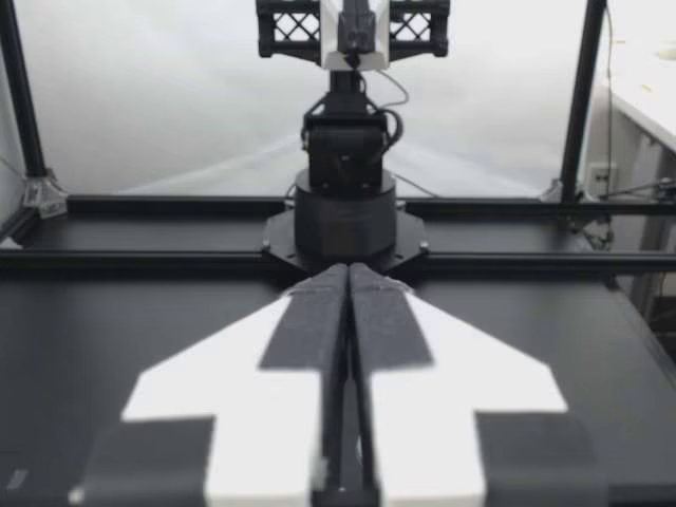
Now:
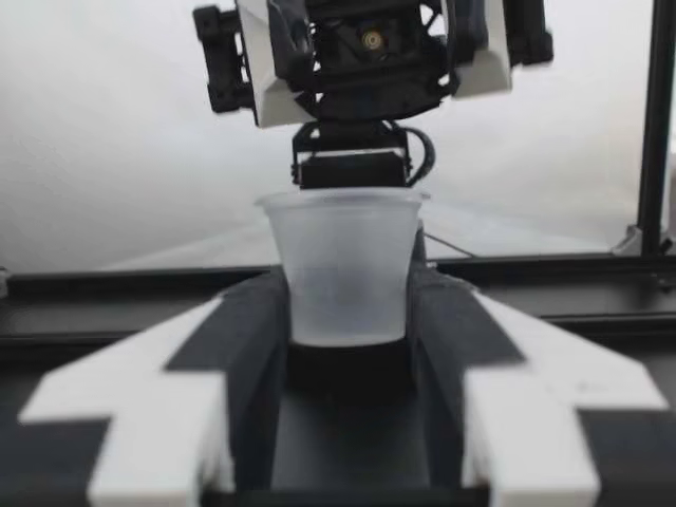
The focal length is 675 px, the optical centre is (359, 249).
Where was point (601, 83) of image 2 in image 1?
[545, 61]
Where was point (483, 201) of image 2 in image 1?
[446, 146]
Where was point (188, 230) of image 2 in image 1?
[205, 160]
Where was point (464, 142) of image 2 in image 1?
[433, 98]
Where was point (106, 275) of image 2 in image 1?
[147, 200]
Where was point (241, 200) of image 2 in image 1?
[249, 136]
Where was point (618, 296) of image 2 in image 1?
[540, 235]
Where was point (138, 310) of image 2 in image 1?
[178, 231]
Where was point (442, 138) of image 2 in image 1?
[416, 94]
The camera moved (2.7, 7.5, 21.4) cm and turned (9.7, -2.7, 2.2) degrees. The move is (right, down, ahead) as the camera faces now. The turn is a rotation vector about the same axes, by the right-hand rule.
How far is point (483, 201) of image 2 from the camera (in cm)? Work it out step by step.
In image 1: (446, 146)
Lens distortion: small
With the camera's turn undone = (446, 146) rotated by (-9.7, 2.7, -2.2) degrees = (476, 257)
Disparity in y = 257 - 201 = 56 px
Pixels from centre = 257 - 249 = 8 px
Depth = (focal length × move down - pixels from centre × move ahead) / disparity = (675 × 7.5 - 8 × 21.4) / 56 = (5062.5 - 171.2) / 56 = 4891.3 / 56 = 87.3 cm
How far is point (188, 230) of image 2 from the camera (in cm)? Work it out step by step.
In image 1: (205, 160)
Lens distortion: small
With the camera's turn undone = (205, 160) rotated by (-9.7, 2.7, -2.2) degrees = (238, 280)
Disparity in x = 238 - 188 = 50 px
Pixels from centre = 238 - 359 = -121 px
Depth = (focal length × move right - pixels from centre × move ahead) / disparity = (675 × 2.7 - (-121) × 21.4) / 50 = (1822.5 - (-2589.4)) / 50 = 4411.9 / 50 = 88.2 cm
